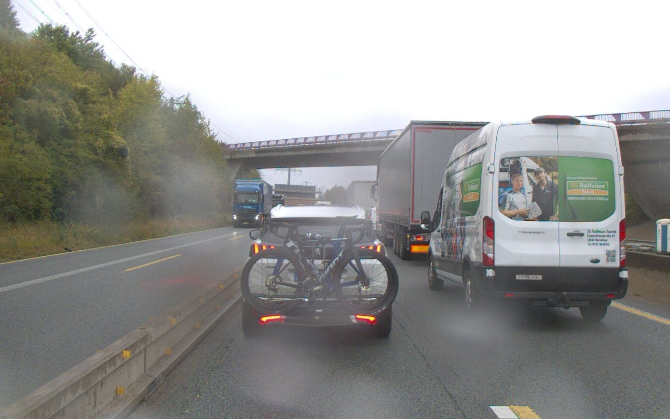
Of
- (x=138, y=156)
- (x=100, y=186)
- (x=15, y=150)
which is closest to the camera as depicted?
(x=15, y=150)

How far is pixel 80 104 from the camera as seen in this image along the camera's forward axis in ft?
120

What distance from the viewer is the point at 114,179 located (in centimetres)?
3826

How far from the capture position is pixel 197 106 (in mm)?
65899

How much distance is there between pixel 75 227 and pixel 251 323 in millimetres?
25146

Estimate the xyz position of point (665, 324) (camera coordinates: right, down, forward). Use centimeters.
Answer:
(437, 145, 899)

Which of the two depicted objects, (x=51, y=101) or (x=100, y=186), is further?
(x=51, y=101)

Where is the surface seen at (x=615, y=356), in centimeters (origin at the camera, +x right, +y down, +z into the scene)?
(301, 151, 732)

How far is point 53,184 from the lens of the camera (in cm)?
3085

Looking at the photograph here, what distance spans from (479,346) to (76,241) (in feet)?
72.4

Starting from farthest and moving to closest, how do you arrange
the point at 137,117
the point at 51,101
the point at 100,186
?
1. the point at 137,117
2. the point at 51,101
3. the point at 100,186

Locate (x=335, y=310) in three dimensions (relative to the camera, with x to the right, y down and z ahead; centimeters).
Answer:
(1, 99, 706)

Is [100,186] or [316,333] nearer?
[316,333]

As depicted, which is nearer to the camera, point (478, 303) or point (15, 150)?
point (478, 303)

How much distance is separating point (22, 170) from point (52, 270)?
39.1ft

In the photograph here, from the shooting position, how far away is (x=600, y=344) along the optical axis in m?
8.19

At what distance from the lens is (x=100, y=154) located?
3483 cm

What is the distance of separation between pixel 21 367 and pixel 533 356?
5.90 metres

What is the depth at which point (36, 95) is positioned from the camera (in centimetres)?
3678

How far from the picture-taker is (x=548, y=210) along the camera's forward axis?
29.4 ft

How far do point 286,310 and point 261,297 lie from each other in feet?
0.99

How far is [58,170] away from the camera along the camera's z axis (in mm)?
31525

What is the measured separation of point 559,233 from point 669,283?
4.95 meters
